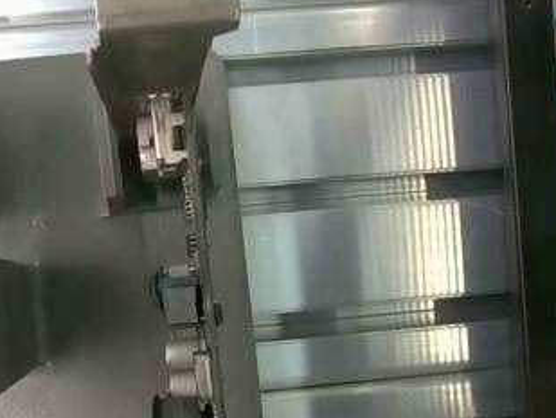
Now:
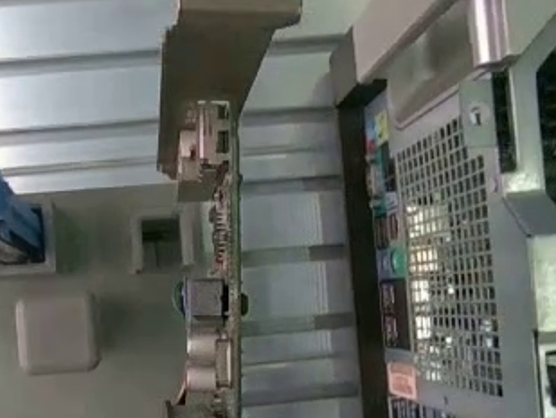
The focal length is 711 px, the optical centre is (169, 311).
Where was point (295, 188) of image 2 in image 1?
[402, 68]
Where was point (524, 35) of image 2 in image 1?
out of view
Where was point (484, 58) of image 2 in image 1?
out of view
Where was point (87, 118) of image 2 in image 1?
out of view
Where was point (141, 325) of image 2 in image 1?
[124, 320]
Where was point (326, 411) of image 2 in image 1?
out of view
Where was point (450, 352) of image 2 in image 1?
out of view
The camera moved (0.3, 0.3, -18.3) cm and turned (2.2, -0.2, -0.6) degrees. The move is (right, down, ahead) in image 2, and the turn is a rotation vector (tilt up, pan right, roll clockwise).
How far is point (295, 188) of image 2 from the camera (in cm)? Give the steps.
In image 1: (402, 68)
Lens distortion: small
With the camera's turn undone = (402, 68) rotated by (-2.2, 0.2, 0.6) degrees = (404, 100)
Shift in x = 404 − 295 = 109 px
Pixels from centre = 404 − 169 = 235 px
Depth = (focal length × move right − pixels from centre × move ahead) ÷ shift = (711 × 0.3 − 235 × (-18.3)) ÷ 109 = (213.3 − (-4300.5)) ÷ 109 = 4513.8 ÷ 109 = 41.4 cm
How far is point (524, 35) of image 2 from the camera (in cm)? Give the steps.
In image 1: out of view, so can't triangulate
Depth ≈ 24.3 cm
